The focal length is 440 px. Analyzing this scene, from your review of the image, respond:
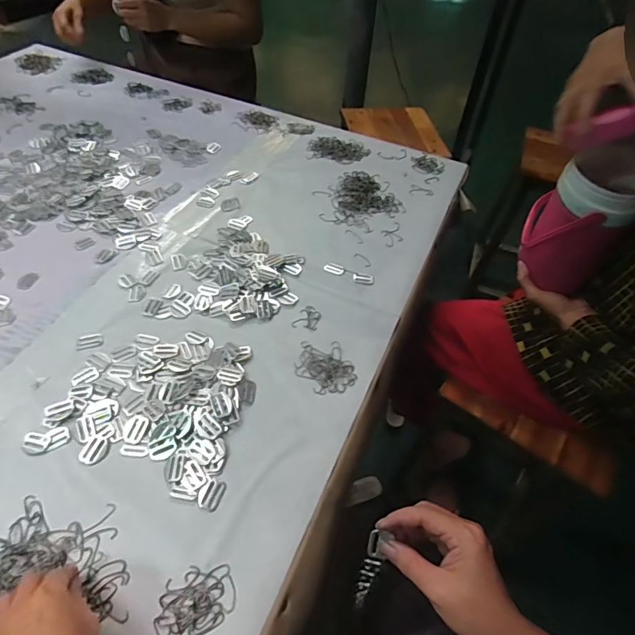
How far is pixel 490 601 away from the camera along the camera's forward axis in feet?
1.087

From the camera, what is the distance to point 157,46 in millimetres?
1303

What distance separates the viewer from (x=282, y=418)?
0.563m

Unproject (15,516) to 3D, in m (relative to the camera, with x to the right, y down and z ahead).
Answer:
(-0.322, 0.212, 0.483)

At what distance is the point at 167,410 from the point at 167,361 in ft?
0.253

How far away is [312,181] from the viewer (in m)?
0.884

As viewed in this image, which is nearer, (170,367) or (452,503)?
(170,367)

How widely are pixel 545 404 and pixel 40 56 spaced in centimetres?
151.7

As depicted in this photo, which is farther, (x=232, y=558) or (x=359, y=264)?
(x=359, y=264)

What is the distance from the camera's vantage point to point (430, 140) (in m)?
1.343

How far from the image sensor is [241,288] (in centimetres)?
68.0

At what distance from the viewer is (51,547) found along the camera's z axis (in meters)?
0.465

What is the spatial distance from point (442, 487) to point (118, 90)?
1.321 meters

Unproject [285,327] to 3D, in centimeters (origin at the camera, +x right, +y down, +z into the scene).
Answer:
(-4.8, 1.5, 65.2)

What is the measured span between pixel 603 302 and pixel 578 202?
175 mm

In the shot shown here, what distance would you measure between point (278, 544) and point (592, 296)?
548 millimetres

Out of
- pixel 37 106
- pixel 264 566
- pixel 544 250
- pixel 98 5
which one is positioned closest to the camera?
pixel 264 566

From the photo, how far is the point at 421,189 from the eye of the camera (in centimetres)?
87.7

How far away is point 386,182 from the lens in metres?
0.878

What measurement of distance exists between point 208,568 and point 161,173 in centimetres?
71.8

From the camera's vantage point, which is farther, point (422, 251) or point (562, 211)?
point (422, 251)

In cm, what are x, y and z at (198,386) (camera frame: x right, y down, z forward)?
(-15.3, 8.9, 57.4)

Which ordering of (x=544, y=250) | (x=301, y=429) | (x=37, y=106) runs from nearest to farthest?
(x=301, y=429), (x=544, y=250), (x=37, y=106)
